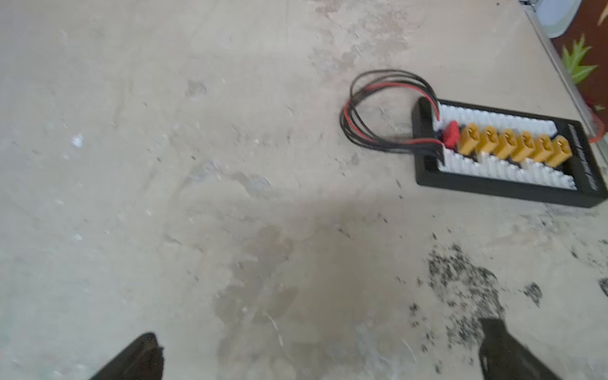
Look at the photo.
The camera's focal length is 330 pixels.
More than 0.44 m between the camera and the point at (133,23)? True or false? false
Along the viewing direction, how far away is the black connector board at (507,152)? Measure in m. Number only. 0.234
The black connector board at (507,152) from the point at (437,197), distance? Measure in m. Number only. 0.062
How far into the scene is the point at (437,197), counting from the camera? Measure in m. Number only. 0.237
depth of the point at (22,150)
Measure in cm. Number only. 22.6
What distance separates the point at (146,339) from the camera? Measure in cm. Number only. 9.3
